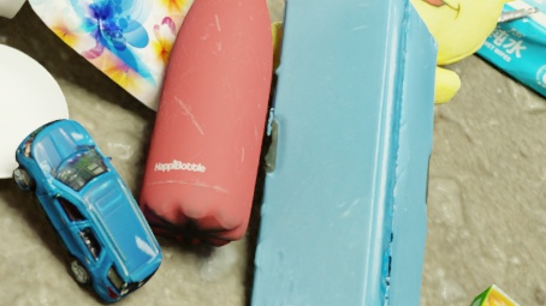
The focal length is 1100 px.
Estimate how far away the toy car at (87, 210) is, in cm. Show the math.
Edge pixels: (36, 128), (135, 290)
Actual size ≈ 11.8 cm
Size in the image = √((135 - 36)² + (290 - 128)²) = 190 px
Distance = focal length × actual size / size in the image = 1100 × 11.8 / 190 = 68.3 cm
